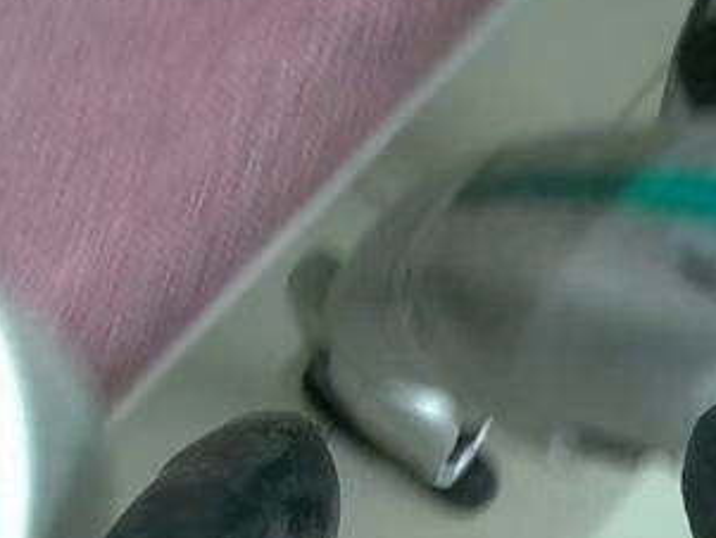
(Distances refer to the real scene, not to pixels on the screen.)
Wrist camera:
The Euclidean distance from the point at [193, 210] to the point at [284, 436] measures 8.1 cm.
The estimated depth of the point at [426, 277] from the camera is 28.2 cm.
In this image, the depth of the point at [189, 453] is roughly 9.0 cm.
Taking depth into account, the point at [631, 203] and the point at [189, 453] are 14.6 cm apart.
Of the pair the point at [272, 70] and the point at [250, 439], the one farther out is the point at [272, 70].
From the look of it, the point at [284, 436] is 9.0 cm from the camera.
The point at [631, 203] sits 21.1 cm from the camera.
